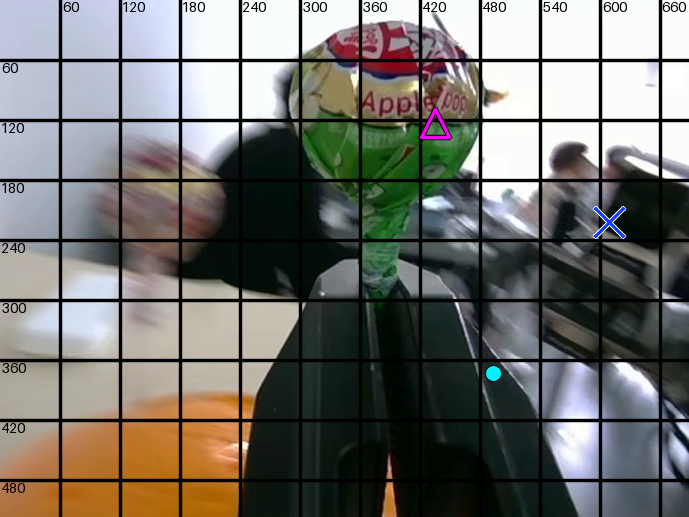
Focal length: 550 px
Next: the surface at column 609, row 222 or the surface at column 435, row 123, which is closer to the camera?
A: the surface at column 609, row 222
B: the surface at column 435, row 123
B: the surface at column 435, row 123
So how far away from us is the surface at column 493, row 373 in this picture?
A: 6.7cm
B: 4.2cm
A: 6.7cm
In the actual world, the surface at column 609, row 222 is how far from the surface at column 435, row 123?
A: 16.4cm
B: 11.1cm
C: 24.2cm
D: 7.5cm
C: 24.2cm
